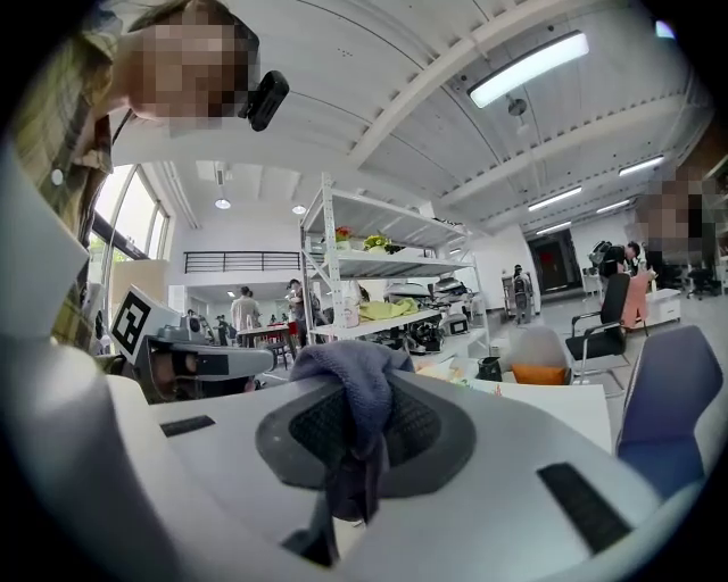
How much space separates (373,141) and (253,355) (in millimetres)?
1999

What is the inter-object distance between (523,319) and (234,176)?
29.806ft

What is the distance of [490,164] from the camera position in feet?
6.608

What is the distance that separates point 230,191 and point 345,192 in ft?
20.046

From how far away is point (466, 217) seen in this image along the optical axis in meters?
3.674

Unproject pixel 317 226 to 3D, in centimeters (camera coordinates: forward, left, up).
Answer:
(138.7, 44.9, 48.8)

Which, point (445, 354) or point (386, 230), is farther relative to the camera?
point (386, 230)

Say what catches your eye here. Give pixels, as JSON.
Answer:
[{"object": "cloth", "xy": [354, 375]}]

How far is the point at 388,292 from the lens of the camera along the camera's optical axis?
140.9 cm

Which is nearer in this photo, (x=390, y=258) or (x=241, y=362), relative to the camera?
(x=241, y=362)

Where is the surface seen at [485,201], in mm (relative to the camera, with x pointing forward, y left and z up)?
(3137, -2498, 1798)

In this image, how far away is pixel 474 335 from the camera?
170.9cm

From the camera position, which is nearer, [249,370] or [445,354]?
[249,370]

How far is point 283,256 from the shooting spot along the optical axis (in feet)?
21.098

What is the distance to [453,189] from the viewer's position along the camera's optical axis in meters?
2.702

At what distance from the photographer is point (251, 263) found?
5722 mm

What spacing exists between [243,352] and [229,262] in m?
7.206

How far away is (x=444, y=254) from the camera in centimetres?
248.1
